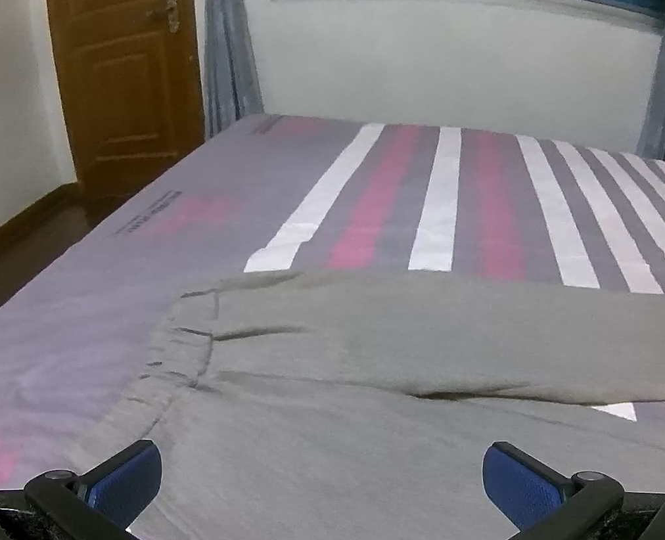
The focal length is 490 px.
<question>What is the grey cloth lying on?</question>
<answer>It is lying on a flat surface, apparently a bed, covered with a purple-grey sheet with white and pink stripes.</answer>
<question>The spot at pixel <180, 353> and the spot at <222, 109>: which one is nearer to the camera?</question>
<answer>That would be the spot at pixel <180, 353>.</answer>
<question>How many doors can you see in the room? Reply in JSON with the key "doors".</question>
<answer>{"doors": 1}</answer>
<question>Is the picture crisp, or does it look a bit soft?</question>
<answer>It looks a bit soft, with fine details smoothed over.</answer>
